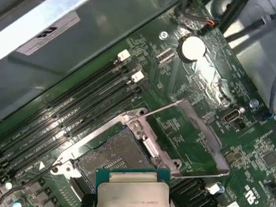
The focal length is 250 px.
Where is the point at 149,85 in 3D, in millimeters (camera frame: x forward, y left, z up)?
(225, -10, 16)

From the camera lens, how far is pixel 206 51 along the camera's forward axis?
0.742 ft

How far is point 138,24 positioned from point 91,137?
10.6cm

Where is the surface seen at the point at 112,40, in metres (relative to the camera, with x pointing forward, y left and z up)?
(0.210, 0.022, 0.053)

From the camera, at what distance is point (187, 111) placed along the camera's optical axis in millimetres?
229

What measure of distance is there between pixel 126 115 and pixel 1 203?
142mm

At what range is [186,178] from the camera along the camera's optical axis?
0.747 feet

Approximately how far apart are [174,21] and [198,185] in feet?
0.479

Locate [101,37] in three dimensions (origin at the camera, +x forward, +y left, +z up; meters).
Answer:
(0.178, 0.026, 0.047)

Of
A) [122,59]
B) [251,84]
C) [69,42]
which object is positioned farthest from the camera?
[251,84]

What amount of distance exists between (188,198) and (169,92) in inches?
3.80

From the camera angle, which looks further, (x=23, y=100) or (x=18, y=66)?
(x=23, y=100)

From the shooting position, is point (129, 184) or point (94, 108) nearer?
point (129, 184)

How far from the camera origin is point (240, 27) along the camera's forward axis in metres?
0.245

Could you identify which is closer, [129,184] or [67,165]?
[129,184]

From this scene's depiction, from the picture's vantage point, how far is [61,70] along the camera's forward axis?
0.189 meters

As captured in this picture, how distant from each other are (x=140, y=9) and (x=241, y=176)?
0.569 ft

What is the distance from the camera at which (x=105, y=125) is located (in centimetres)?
22.2

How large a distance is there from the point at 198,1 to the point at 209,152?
13.4 centimetres

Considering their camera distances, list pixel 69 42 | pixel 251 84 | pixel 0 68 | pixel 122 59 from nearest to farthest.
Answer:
pixel 0 68
pixel 69 42
pixel 122 59
pixel 251 84

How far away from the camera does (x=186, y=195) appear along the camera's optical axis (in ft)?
0.751

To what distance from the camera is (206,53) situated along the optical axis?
0.746 ft

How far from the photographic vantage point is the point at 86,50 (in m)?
0.185
